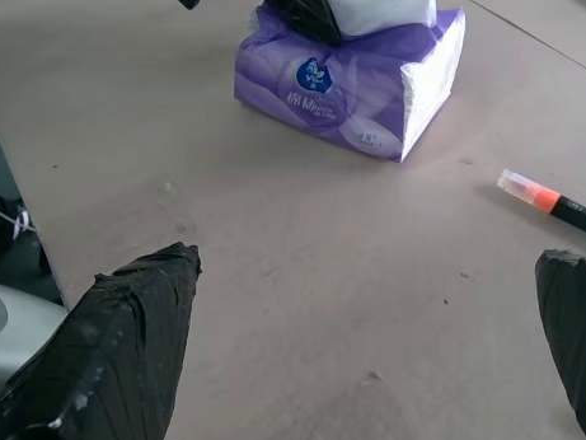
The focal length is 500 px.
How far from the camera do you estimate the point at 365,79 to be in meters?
0.268

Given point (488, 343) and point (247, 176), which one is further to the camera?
point (247, 176)

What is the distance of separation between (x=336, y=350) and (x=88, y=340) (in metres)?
0.163

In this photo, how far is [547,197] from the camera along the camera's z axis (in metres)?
0.269

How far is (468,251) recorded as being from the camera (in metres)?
0.253

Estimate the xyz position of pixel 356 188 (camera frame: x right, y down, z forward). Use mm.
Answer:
(36, -17, 282)

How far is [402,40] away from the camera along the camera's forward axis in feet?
0.900

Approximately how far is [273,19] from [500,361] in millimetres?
225

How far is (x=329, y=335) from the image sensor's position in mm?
221

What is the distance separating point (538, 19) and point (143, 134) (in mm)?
335

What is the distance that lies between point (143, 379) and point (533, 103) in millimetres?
340

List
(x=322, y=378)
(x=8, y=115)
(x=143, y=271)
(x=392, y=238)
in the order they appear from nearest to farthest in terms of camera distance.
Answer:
1. (x=143, y=271)
2. (x=322, y=378)
3. (x=392, y=238)
4. (x=8, y=115)

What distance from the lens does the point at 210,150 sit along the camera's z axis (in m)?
0.299

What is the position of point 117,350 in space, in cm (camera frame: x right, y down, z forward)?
(-2.3, 1.7, 6.5)

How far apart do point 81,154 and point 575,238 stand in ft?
0.916

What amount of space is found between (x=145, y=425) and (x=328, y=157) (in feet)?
0.781

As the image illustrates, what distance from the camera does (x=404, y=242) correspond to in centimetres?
25.6

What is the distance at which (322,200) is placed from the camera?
0.275m

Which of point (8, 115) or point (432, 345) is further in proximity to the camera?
point (8, 115)

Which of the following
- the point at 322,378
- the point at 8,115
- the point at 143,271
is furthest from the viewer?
the point at 8,115

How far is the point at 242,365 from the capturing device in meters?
0.212

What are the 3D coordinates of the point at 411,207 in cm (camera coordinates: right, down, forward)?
(6.5, -0.6, 27.3)
